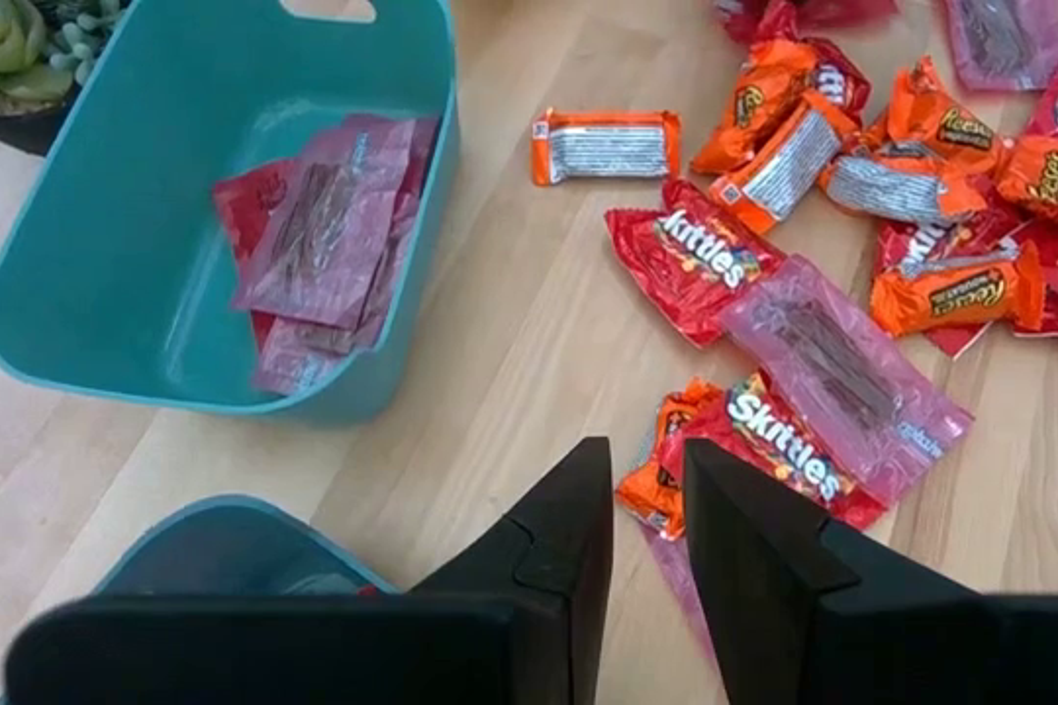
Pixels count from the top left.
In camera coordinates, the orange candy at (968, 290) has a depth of 28 centimetres.
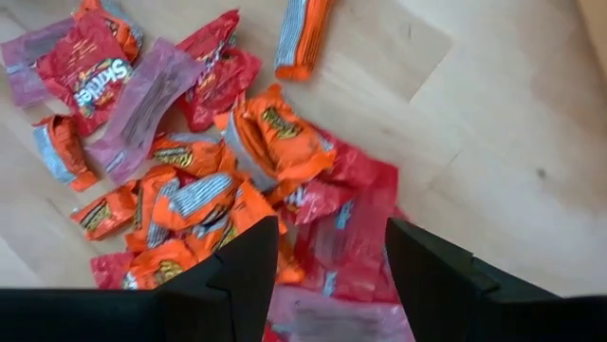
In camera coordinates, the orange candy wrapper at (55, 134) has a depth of 26 centimetres.
